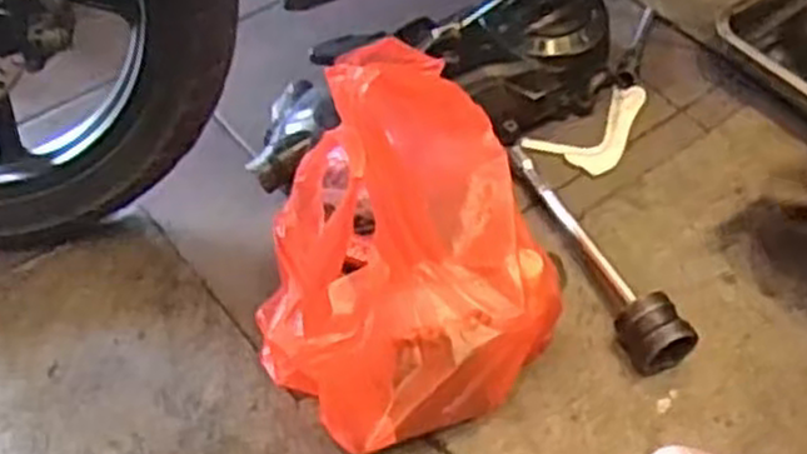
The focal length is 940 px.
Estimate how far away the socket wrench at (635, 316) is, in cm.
86.4
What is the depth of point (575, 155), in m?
0.998
